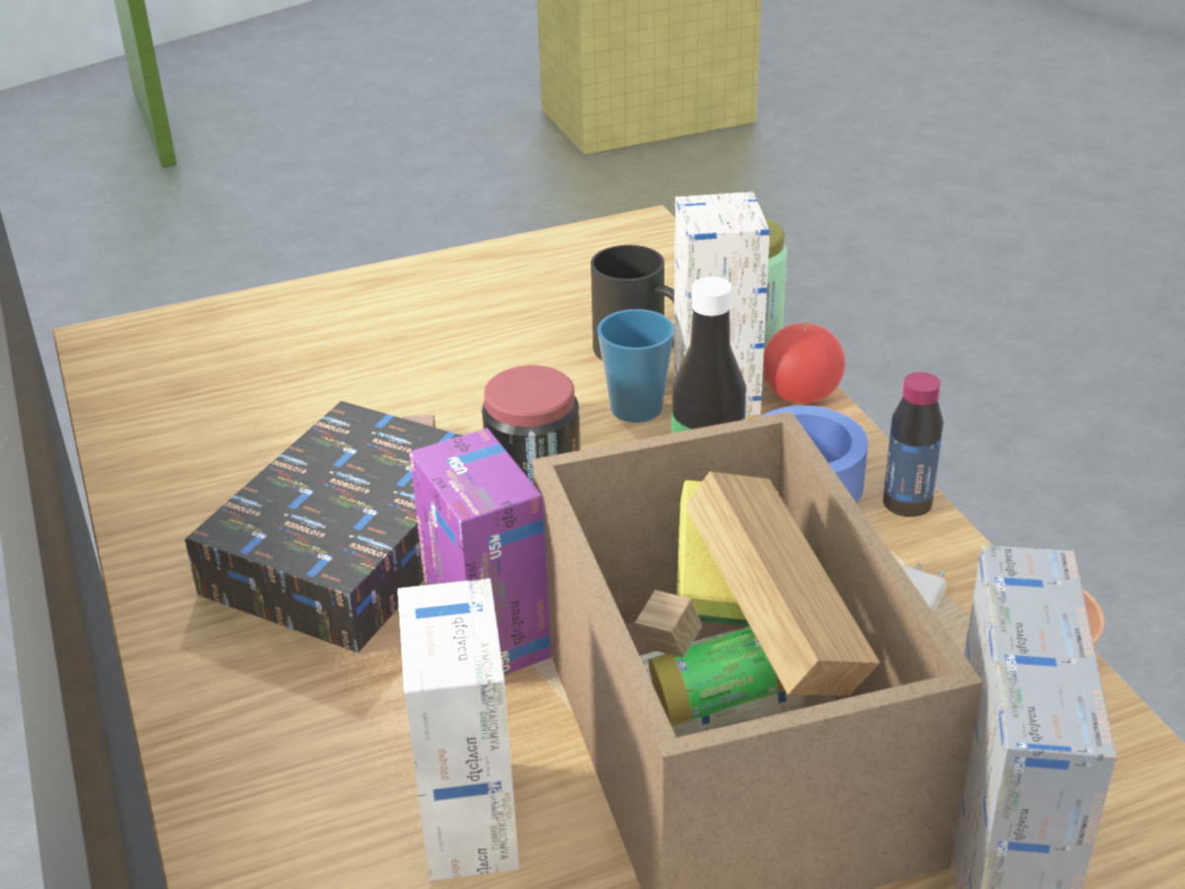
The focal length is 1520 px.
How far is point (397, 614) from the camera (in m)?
1.219
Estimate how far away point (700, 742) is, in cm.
87.1
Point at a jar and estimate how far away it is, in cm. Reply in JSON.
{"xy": [532, 414], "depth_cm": 128.0}
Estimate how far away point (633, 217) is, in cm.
176.9
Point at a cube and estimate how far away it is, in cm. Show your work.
Pixel: (669, 623)
Opposite edges: (653, 649), (683, 598)
Span in the image = sqrt((683 - 653)^2 + (649 - 598)^2) = 59 px
Real span: about 4.0 cm
Distance from the camera = focal length * real span / span in the image = 1520 * 4.0 / 59 = 103.1 cm
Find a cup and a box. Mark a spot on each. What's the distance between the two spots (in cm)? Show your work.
Cup: pixel (636, 366), depth: about 138.5 cm
Box: pixel (458, 728), depth: about 92.7 cm
Offset in the image plane: about 27.2 cm
Depth offset = 138.5 - 92.7 = 45.8 cm
Total distance = sqrt(offset in the image plane^2 + depth offset^2) = sqrt(27.2^2 + 45.8^2) = 53.3 cm
